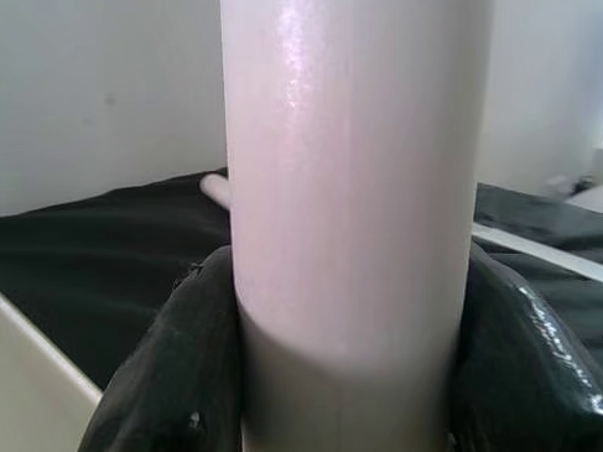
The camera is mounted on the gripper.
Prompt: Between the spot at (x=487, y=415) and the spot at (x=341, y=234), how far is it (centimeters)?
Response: around 2.9 centimeters

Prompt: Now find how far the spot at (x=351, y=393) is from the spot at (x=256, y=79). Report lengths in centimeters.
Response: around 4.3 centimeters

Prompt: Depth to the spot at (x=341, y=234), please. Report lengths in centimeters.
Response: around 6.2 centimeters

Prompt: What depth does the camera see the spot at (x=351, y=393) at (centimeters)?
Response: around 6.8 centimeters

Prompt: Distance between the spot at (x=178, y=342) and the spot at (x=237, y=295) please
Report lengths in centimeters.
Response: around 1.3 centimeters

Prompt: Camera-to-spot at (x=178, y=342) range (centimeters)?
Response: around 6.2 centimeters

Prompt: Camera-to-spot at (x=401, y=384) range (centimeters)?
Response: around 6.8 centimeters

